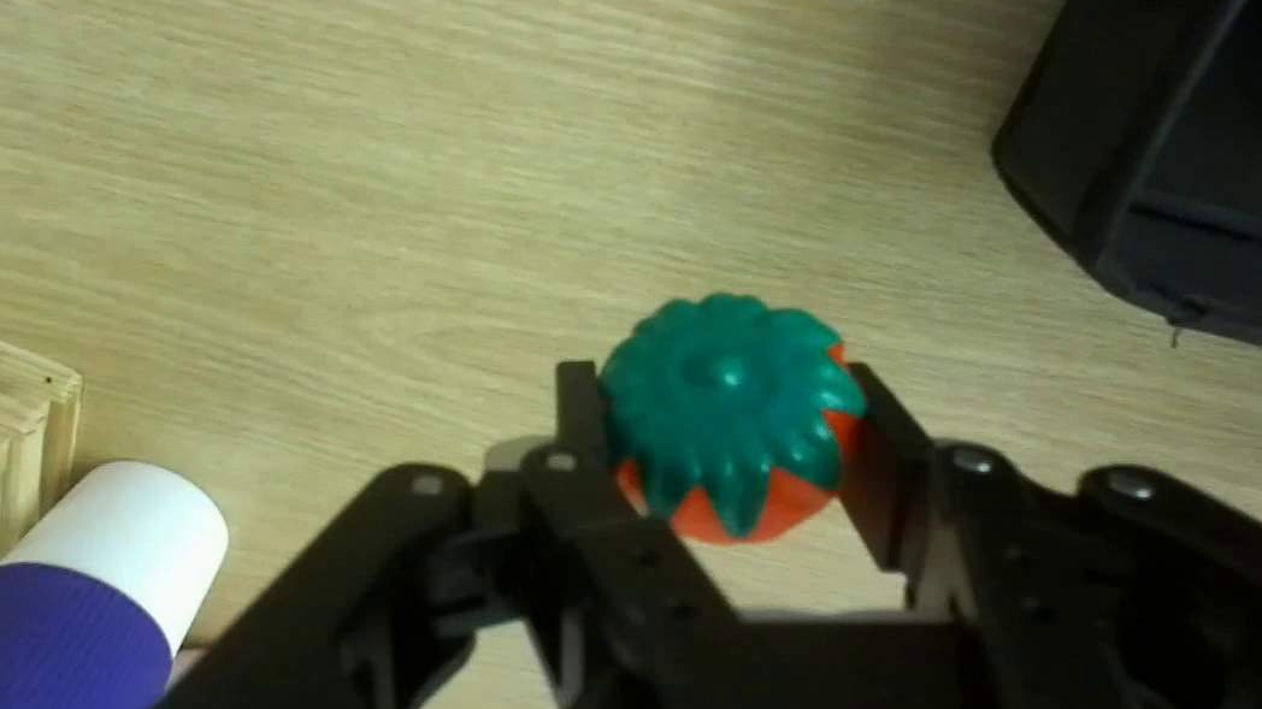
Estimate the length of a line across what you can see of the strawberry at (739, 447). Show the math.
Actual span: about 4.3 cm
Opposite edges: (720, 293), (752, 542)
Apparent span = sqrt((752 - 720)^2 + (542 - 293)^2) = 251 px
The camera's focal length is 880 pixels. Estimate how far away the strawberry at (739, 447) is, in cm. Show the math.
Distance from the camera = focal length * actual span / apparent span = 880 * 4.3 / 251 = 15.1 cm
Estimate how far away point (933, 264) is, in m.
0.277
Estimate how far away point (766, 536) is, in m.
0.144
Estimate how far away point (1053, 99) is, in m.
0.221
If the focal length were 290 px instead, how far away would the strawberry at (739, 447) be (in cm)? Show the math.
Distance from the camera = focal length * actual span / apparent span = 290 * 4.3 / 251 = 5.0 cm
